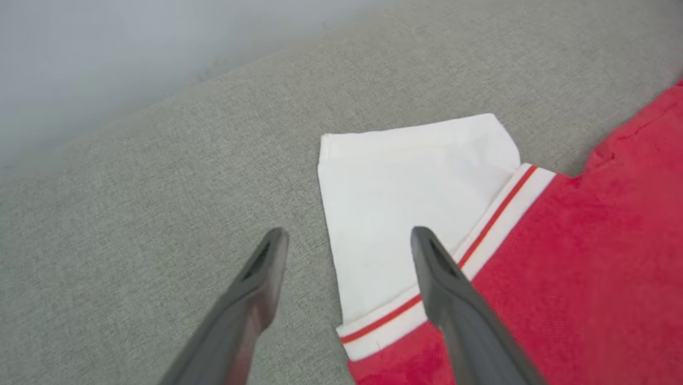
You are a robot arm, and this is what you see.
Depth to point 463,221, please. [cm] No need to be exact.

19 centimeters

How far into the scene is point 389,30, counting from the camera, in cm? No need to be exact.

27 centimeters

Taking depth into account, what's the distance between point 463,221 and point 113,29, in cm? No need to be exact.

37 centimeters

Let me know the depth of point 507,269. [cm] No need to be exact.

17 centimeters

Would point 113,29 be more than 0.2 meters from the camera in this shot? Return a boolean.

true

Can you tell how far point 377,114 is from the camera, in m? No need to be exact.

0.23 meters

